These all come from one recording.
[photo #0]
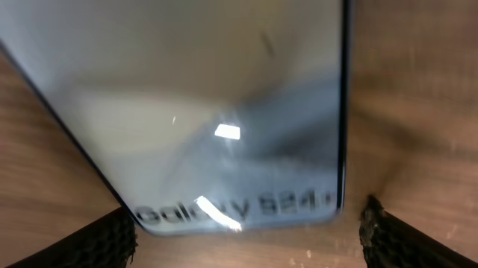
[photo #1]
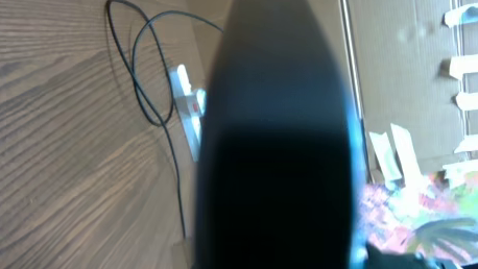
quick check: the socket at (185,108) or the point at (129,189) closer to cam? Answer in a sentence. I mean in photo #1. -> Of the socket at (185,108) and the point at (129,189), the lower depth value goes to the point at (129,189).
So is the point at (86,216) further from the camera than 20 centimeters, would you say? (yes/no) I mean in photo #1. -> yes
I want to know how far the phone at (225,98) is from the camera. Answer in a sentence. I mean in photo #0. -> The phone at (225,98) is at a depth of 7 centimeters.
